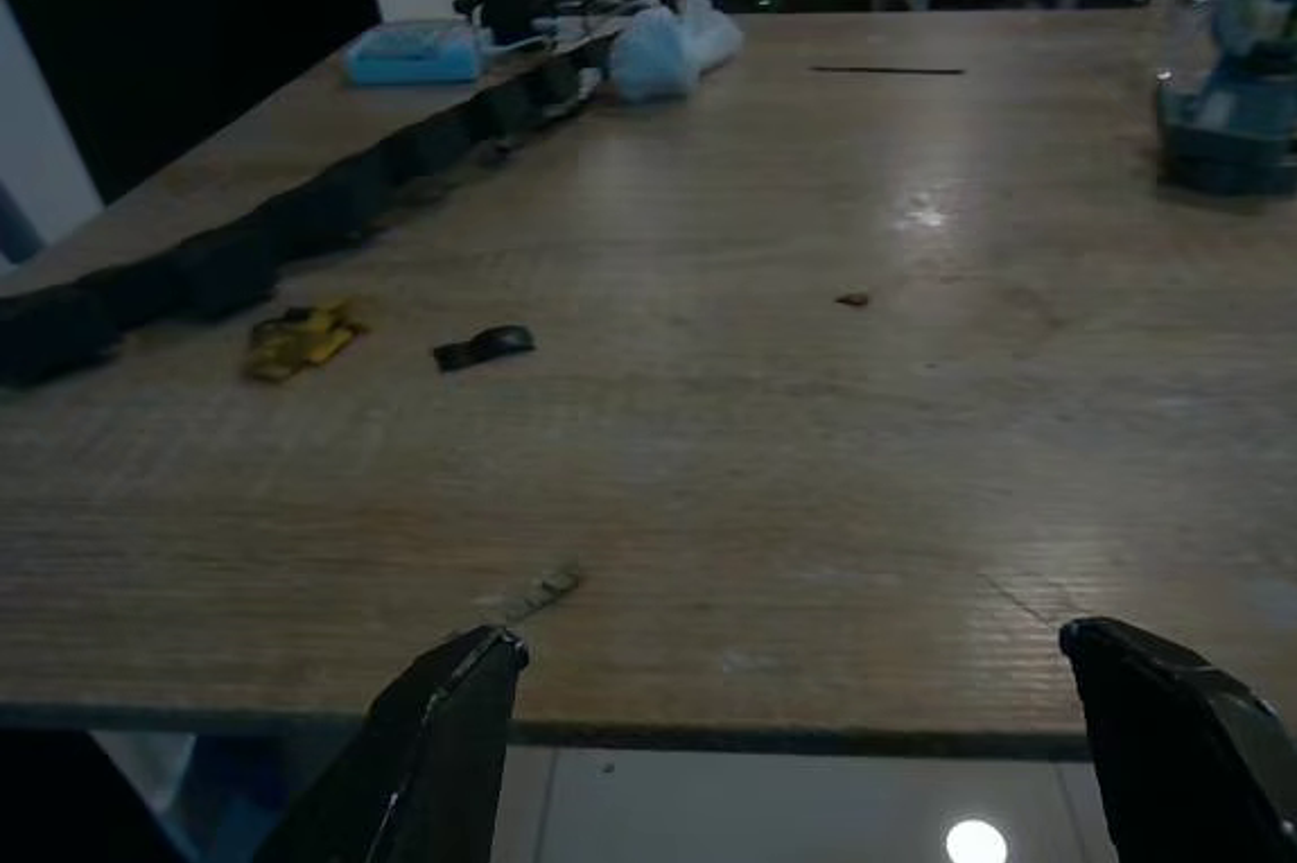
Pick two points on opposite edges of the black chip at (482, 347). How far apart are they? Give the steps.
True size ≈ 3.7 cm
Opposite edges: (434, 360), (532, 334)
Size in the image = √((532 − 434)² + (360 − 334)²) = 101 px
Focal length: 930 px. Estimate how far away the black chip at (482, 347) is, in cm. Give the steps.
Depth = focal length × true size ÷ size in the image = 930 × 3.7 ÷ 101 = 34.1 cm
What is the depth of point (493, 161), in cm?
51.0
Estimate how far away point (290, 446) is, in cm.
29.8
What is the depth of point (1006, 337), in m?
0.340
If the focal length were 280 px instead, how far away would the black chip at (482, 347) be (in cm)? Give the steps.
Depth = focal length × true size ÷ size in the image = 280 × 3.7 ÷ 101 = 10.3 cm
